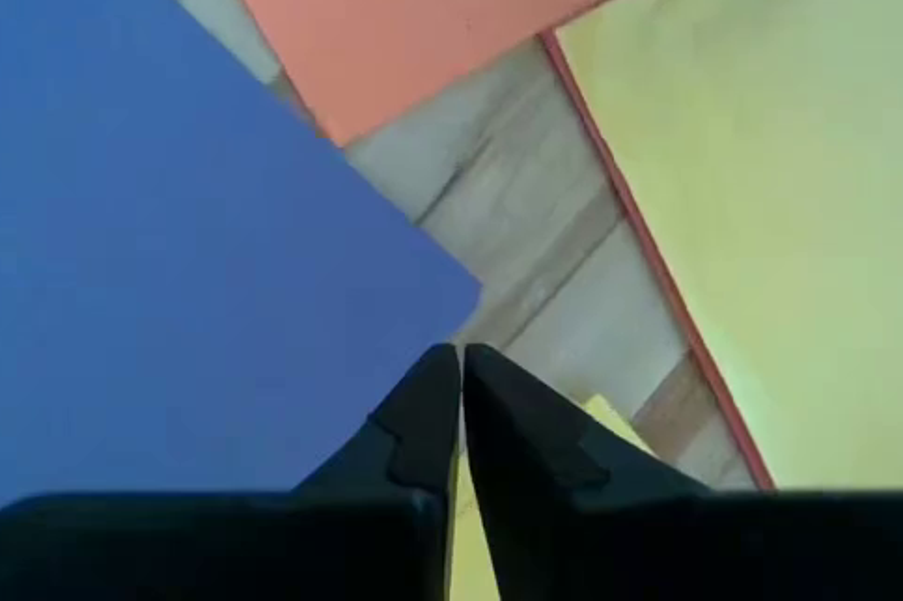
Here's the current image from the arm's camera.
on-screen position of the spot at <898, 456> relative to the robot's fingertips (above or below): Below.
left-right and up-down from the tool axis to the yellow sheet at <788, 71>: Right by 17.2 cm; up by 4.7 cm.
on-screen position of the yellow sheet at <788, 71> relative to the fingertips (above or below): Above.
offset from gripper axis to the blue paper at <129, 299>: Left by 11.6 cm; down by 3.2 cm.
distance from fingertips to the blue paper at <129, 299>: 16.5 cm.
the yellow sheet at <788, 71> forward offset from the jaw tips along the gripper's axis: 20.8 cm.
